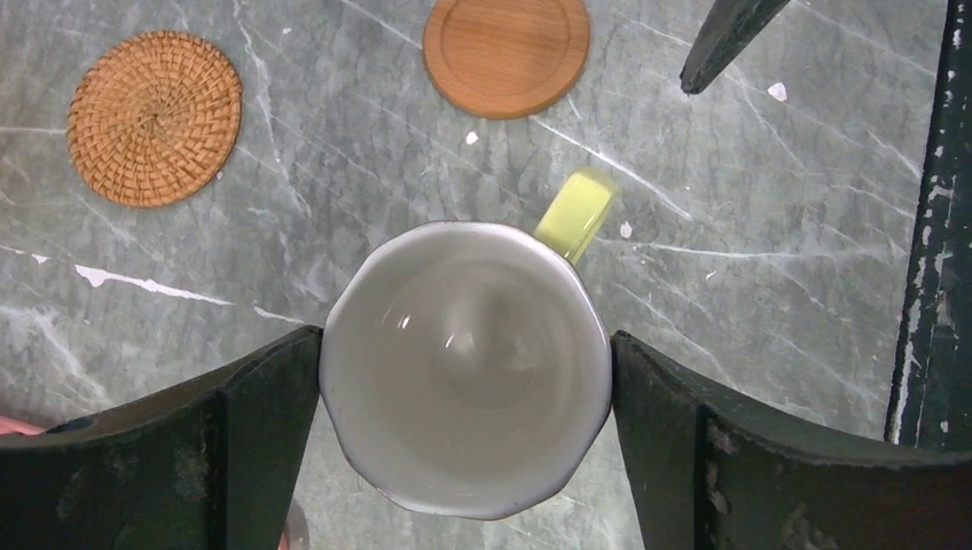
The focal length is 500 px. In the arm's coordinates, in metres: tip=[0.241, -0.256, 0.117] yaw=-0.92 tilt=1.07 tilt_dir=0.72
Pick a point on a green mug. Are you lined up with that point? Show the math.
Green mug: pixel (464, 384)
Going straight down, the gripper lands at: (464, 336)
Gap right in the picture ≈ 0.002 m
Gap up in the picture ≈ -0.014 m
Picture right, in the arm's axes = (cos(yaw), sin(yaw)) = (cos(-0.92), sin(-0.92)) = (0.606, -0.796)
Picture up, in the arm's axes = (-sin(yaw), cos(yaw)) = (0.796, 0.606)
Move = gap right × picture right + gap up × picture up = 0.002 × (0.606, -0.796) + (-0.014) × (0.796, 0.606) = (-0.010, -0.010) m
Goal = tip + move = (0.241, -0.256) + (-0.010, -0.010) = (0.231, -0.266) m
Distance to move = √((-0.010)² + (-0.010)²) = 0.014 m
Lined up (within 0.02 m)? 0.014 < 0.02, so yes
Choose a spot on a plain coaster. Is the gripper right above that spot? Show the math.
Plain coaster: pixel (508, 55)
Going straight down, the gripper lands at: (464, 336)
Gap right in the picture ≈ 0.006 m
Gap up in the picture ≈ 0.155 m
Picture right, in the arm's axes = (cos(yaw), sin(yaw)) = (cos(-0.92), sin(-0.92)) = (0.606, -0.796)
Picture up, in the arm's axes = (-sin(yaw), cos(yaw)) = (0.796, 0.606)
Move = gap right × picture right + gap up × picture up = 0.006 × (0.606, -0.796) + 0.155 × (0.796, 0.606) = (0.127, 0.089) m
Goal = tip + move = (0.241, -0.256) + (0.127, 0.089) = (0.368, -0.167) m
Distance to move = √(0.127² + 0.089²) = 0.155 m
Lined up (within 0.02 m)? 0.155 ≥ 0.02, so no
